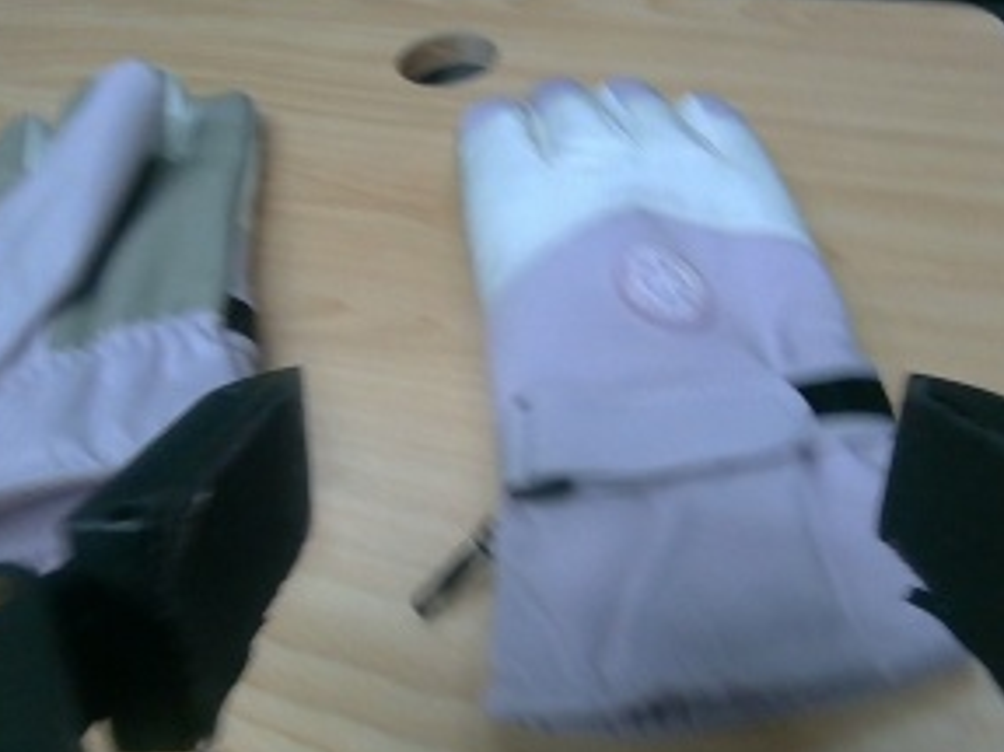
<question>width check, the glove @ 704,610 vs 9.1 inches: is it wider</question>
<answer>no</answer>
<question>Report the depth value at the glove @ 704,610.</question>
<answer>16.1 centimetres</answer>
